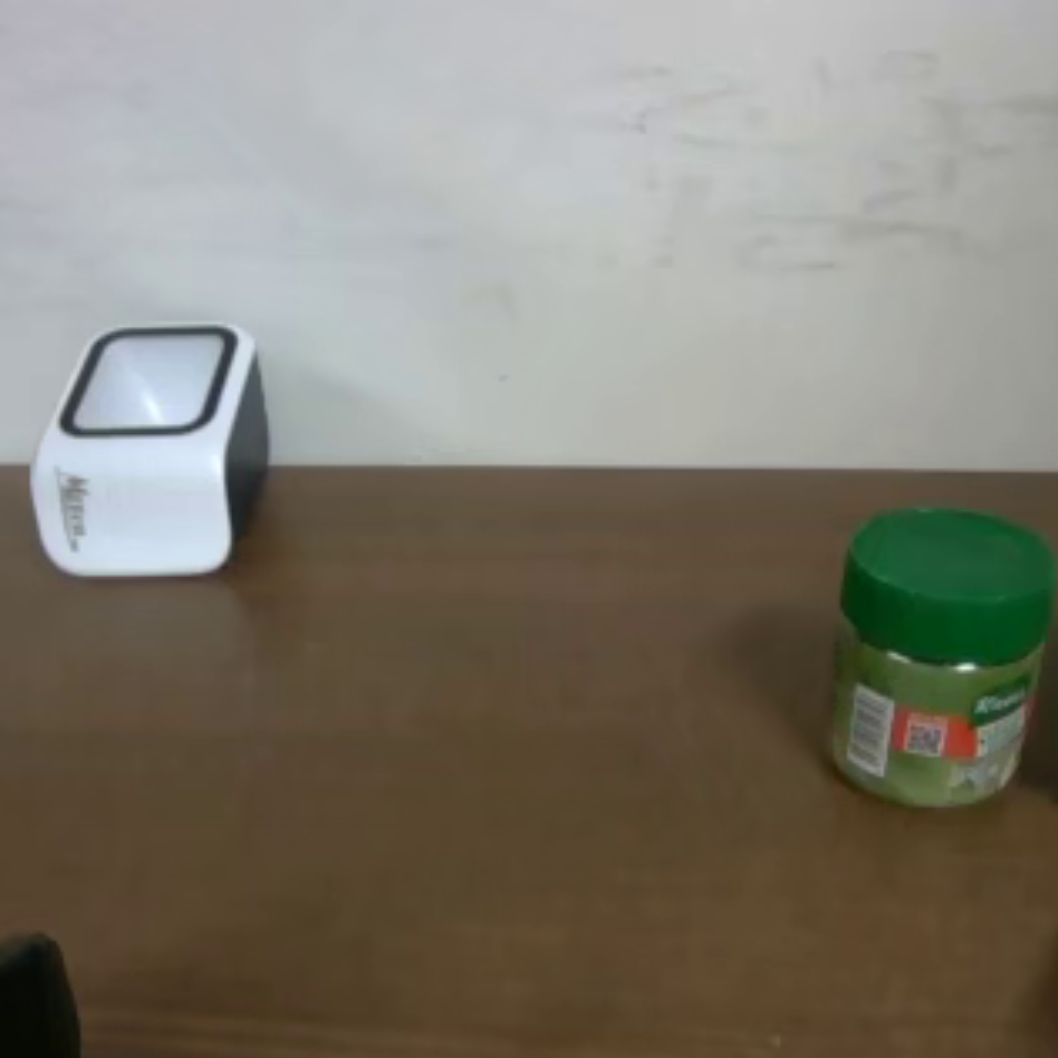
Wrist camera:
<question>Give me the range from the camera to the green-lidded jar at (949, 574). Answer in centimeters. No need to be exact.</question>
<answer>Around 34 centimeters.</answer>
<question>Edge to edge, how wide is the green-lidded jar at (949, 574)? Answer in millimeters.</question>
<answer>It's about 62 millimeters across.</answer>
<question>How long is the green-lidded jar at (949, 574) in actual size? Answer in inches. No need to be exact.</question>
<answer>My estimate is 4 inches.</answer>
